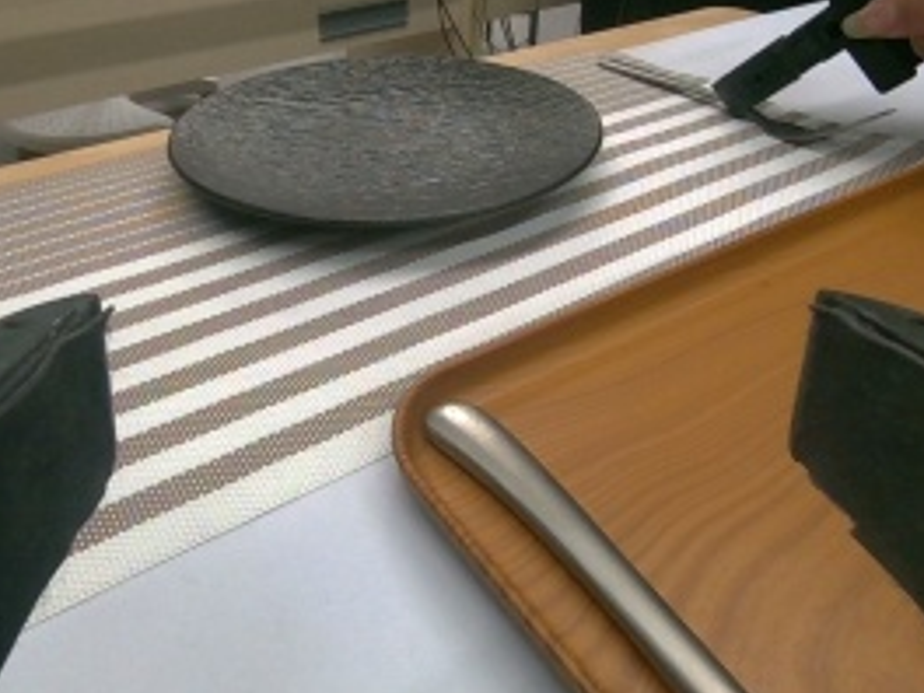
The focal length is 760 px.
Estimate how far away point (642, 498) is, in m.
0.20
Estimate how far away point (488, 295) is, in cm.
27.9
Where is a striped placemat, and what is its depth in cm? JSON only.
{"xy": [281, 323], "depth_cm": 27.0}
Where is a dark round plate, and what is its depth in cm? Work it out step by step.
Location: (400, 141)
Edge pixels: (169, 141), (600, 141)
Apparent span = 600 - 169 = 431 px
True span ≈ 19.8 cm
Depth = focal length · true span / apparent span = 760 · 19.8 / 431 = 34.9 cm
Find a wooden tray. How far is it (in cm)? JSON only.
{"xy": [642, 390], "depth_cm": 23.0}
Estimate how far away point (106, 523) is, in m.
0.20
